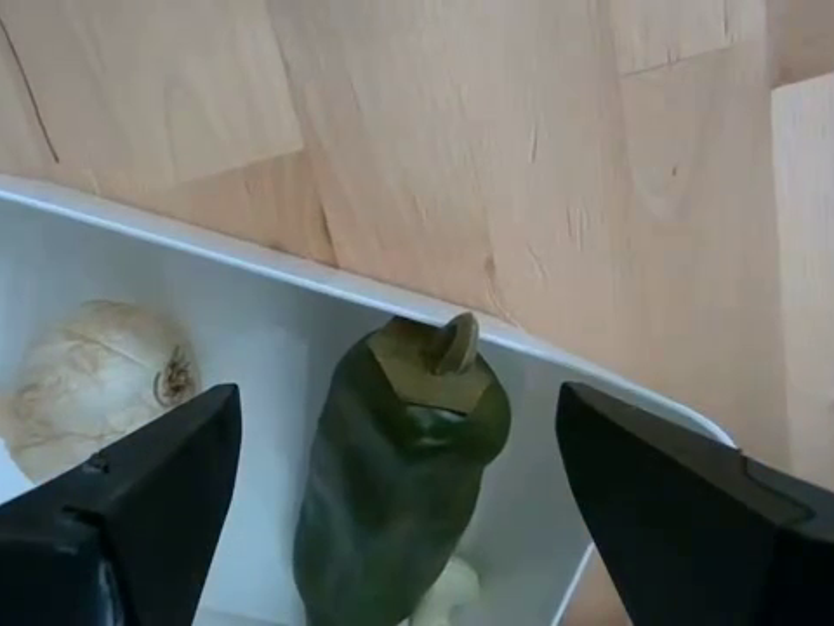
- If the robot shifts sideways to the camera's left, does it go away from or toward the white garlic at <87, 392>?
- toward
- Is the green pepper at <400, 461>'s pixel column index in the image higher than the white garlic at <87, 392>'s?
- yes
